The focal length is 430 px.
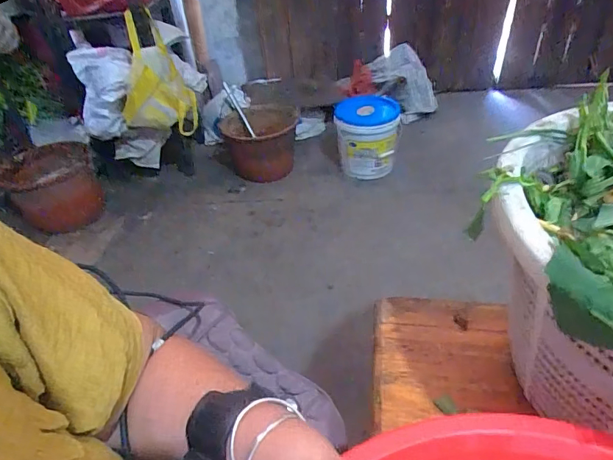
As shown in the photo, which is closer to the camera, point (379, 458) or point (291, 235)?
point (379, 458)

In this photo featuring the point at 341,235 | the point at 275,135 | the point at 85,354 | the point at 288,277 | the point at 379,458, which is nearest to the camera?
the point at 85,354

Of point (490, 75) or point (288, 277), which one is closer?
point (288, 277)

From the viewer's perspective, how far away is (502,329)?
544 millimetres

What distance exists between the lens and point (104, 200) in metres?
1.782

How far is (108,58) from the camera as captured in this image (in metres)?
1.430

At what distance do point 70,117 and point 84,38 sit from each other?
35.7 centimetres

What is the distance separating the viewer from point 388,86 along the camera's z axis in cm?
211.9

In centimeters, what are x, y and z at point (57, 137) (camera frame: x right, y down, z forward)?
(-99.6, -37.1, 168.6)

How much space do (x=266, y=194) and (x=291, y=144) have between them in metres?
0.231

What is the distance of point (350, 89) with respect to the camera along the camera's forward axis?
2.293 m

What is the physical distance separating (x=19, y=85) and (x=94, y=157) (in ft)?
1.176

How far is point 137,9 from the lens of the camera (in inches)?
56.19

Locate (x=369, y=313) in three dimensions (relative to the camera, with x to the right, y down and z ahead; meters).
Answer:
(0.178, 0.237, 1.218)

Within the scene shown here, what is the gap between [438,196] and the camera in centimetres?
165.3

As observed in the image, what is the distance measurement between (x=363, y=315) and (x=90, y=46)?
1.253m

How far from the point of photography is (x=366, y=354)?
1164mm

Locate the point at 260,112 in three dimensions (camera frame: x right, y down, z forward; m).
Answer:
(-0.206, -0.523, 1.885)

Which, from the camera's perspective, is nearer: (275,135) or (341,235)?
(341,235)

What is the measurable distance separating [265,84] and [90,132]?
0.775 metres

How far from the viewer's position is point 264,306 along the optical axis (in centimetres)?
134.0

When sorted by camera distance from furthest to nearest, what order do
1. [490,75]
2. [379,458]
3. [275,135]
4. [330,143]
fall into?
[490,75] → [330,143] → [275,135] → [379,458]

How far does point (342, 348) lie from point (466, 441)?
0.901 metres
